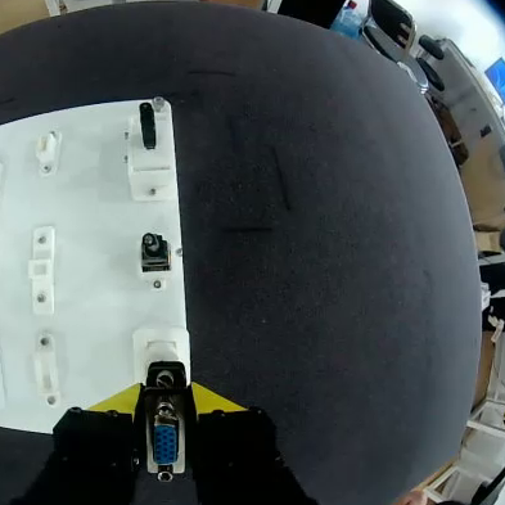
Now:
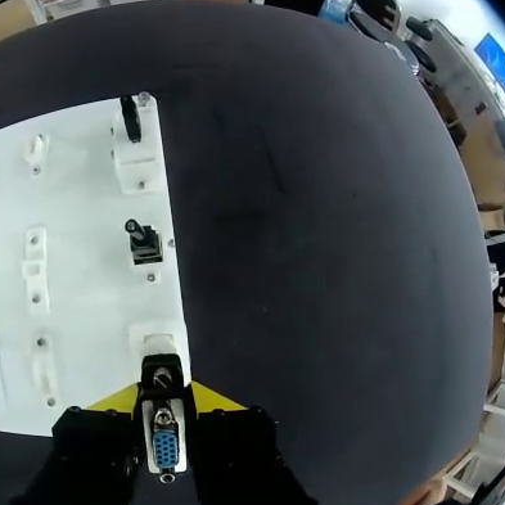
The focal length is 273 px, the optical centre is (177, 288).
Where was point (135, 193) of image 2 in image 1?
[145, 200]
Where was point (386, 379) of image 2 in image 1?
[374, 392]
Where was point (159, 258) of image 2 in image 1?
[167, 267]
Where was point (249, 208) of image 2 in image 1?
[256, 222]
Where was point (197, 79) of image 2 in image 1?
[212, 87]
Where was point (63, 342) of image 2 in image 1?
[67, 342]
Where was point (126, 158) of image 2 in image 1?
[140, 165]
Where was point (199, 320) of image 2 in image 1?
[201, 328]
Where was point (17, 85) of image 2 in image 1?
[30, 78]
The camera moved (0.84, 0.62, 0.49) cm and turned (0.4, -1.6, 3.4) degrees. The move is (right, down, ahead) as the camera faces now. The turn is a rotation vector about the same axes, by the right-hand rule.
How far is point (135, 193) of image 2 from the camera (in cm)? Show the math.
Match in image 1: (145, 200)
Lens distortion: too large to triangulate
Depth by eye: about 17.1 cm
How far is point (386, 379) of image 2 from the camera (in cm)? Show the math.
Match in image 1: (374, 392)
Lens distortion: too large to triangulate
Depth by eye: about 17.7 cm
